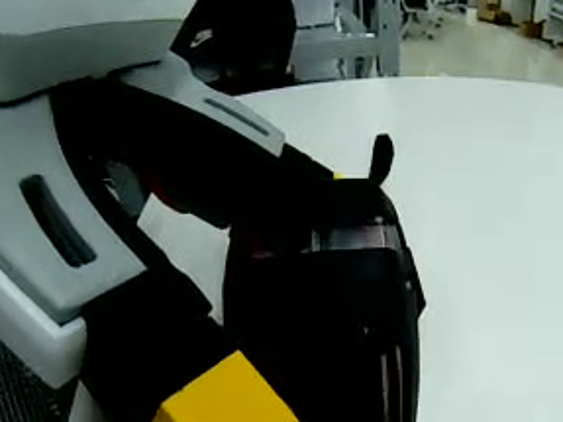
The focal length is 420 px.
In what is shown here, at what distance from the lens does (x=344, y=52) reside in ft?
2.980

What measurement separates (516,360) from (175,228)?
0.216 m

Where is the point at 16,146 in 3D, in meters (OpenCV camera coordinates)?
(-0.065, -0.020, 0.087)

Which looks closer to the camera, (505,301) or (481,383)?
(481,383)

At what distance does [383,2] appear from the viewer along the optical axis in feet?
2.628

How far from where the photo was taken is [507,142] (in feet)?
0.943

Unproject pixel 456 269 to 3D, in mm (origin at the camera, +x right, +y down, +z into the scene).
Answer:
(84, 26, 187)

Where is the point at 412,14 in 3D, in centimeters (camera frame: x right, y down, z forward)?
(116.5, -201.9, 366.4)

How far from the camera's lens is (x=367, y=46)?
34.73 inches

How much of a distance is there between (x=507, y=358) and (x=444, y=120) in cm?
23.0

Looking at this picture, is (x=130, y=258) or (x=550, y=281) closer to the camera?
(x=130, y=258)

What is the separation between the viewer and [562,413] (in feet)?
0.387

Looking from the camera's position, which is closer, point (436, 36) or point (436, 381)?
point (436, 381)

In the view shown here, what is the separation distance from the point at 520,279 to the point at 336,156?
0.155 metres

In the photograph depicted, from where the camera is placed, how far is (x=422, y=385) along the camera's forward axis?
0.141m

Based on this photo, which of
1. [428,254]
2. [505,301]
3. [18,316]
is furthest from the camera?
[428,254]

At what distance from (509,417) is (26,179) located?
0.561 feet

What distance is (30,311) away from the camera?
0.225 ft

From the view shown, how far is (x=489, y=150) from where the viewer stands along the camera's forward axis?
0.914 feet

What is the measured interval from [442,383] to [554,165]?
20.7 centimetres

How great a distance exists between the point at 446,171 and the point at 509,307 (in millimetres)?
117

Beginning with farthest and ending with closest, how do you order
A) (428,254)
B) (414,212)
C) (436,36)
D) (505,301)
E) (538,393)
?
1. (436,36)
2. (414,212)
3. (428,254)
4. (505,301)
5. (538,393)

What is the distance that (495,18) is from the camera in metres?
3.818
